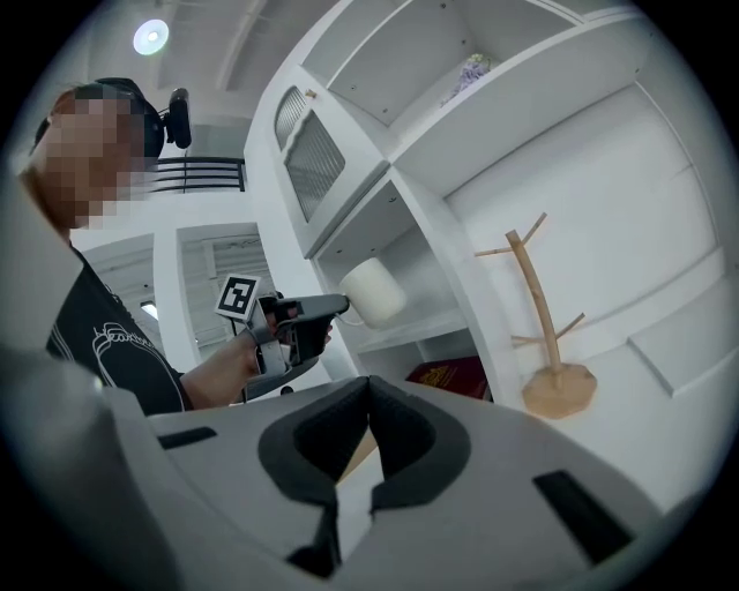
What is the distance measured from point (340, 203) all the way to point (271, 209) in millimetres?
1224

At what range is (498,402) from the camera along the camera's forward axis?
0.194 meters

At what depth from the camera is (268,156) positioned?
1096mm

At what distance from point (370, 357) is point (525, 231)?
0.460 metres

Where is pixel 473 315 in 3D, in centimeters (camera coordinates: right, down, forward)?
(13.3, 2.9, 20.4)

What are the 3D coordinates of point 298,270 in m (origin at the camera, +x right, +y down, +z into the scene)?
(-0.444, -0.141, 1.035)

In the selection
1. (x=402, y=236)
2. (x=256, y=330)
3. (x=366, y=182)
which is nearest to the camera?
(x=256, y=330)

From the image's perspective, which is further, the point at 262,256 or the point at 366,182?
the point at 262,256

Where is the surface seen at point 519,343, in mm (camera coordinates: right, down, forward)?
(357, 120, 336)

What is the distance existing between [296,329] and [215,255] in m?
2.515

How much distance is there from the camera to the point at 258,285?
0.218m

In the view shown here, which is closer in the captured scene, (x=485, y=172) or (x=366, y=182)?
(x=366, y=182)

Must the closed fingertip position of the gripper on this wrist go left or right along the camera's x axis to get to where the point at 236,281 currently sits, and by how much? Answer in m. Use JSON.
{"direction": "left", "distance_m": 0.188}

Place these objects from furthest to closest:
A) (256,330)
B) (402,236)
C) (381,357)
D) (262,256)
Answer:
(262,256), (402,236), (381,357), (256,330)

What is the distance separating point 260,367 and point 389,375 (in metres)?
0.313

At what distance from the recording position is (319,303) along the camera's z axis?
9.78 inches

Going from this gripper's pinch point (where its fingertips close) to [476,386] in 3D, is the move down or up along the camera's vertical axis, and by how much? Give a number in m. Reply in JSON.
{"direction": "down", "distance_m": 0.118}

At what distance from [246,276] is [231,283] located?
0.026m

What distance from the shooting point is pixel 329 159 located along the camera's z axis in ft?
0.971

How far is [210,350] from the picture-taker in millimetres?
2701

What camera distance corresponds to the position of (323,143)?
11.63 inches

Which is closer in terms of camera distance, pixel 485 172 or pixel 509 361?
pixel 509 361

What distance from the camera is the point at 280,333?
0.775 ft

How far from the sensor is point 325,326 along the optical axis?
0.924 ft

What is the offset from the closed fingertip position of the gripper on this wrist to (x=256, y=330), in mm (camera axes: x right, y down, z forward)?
(-137, -6, 91)

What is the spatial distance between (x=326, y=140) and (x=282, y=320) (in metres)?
0.363

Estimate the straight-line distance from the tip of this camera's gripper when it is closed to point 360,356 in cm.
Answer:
29.7
